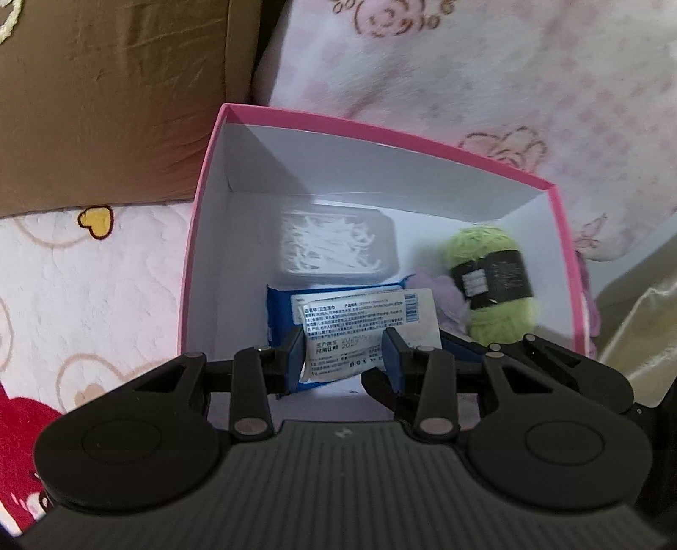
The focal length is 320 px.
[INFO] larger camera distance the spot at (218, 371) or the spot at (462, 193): The spot at (462, 193).
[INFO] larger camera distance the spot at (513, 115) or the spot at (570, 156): The spot at (570, 156).
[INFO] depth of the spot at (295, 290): 23.2 cm.
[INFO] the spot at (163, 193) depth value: 21.7 cm.
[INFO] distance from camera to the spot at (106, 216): 21.4 cm.
